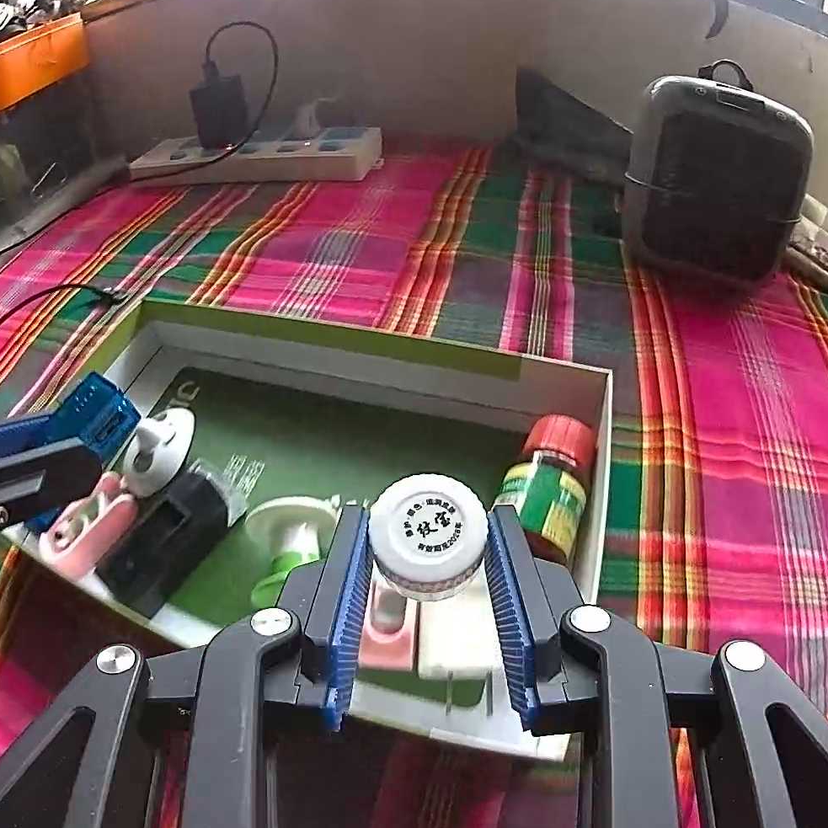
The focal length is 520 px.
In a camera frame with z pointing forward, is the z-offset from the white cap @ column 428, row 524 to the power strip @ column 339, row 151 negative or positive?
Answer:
positive
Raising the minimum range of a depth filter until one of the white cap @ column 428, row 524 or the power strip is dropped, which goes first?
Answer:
the white cap
